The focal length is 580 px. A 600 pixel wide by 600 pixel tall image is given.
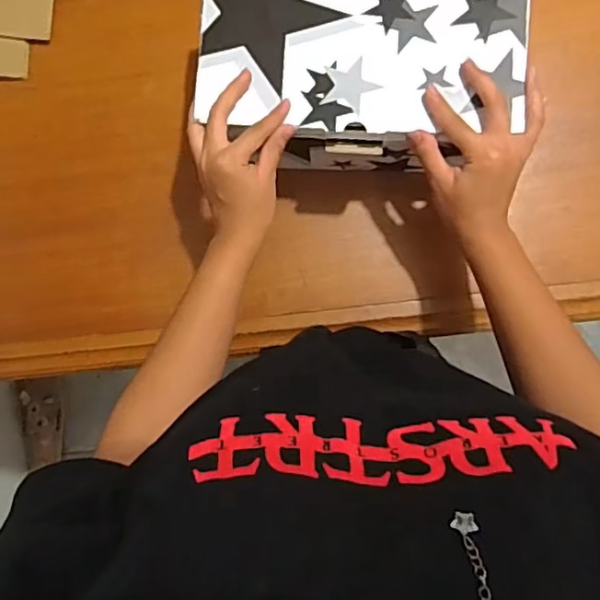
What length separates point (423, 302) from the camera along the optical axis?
0.60 m

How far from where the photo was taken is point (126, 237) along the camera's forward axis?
626 mm

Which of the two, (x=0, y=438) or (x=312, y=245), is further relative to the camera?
(x=0, y=438)

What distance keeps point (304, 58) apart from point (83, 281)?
12.79 inches

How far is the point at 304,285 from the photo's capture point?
0.61 meters

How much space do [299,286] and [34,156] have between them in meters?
0.33

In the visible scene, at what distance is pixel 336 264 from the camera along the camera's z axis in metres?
0.61

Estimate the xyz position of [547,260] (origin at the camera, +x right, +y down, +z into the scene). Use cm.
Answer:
(24.7, -3.9, 59.9)

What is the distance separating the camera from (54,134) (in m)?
0.63

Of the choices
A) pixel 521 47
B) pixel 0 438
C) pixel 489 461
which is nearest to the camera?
pixel 489 461

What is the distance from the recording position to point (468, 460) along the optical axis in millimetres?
240

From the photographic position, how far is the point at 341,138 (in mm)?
510

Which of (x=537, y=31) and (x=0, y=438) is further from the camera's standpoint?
(x=0, y=438)

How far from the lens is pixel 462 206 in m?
0.50

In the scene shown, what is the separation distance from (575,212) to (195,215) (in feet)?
1.26

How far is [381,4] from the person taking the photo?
518 mm

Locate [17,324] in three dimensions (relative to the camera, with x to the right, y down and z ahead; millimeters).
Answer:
(-310, 27, 618)

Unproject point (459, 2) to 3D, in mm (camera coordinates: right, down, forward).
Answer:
(136, -255, 516)

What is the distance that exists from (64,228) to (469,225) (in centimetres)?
42.1

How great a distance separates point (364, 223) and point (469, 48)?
7.27 inches

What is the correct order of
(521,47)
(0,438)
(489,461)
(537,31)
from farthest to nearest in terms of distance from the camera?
(0,438) → (537,31) → (521,47) → (489,461)

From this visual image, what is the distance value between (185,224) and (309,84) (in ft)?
0.66

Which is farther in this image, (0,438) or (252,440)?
(0,438)
